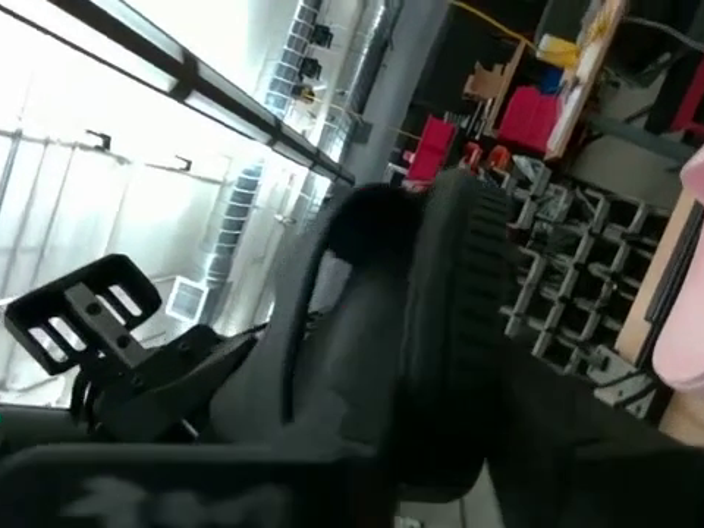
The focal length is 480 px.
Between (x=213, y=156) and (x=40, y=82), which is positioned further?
(x=213, y=156)

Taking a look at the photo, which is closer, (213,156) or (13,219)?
(13,219)

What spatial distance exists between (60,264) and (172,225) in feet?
3.154

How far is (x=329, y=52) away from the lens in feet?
14.705

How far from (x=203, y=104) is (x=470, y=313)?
7.638ft

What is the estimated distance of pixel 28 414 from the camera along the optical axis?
264 mm

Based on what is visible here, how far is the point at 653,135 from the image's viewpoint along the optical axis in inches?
86.31

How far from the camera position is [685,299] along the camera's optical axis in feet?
0.970

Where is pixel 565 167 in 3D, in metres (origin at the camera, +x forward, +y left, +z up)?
(2.092, -0.975, 0.438)

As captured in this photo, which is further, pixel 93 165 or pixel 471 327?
pixel 93 165

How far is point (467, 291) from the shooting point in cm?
8.4

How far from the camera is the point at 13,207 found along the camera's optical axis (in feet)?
8.024

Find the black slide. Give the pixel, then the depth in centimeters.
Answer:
[418,323], 8.2 centimeters

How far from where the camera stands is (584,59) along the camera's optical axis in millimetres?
2098

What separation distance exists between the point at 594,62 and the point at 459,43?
10.093 ft

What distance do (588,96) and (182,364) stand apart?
2.211 meters

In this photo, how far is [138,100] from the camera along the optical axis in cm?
292.1

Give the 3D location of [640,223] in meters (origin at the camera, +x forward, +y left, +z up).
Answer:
(1.988, -1.270, 0.178)
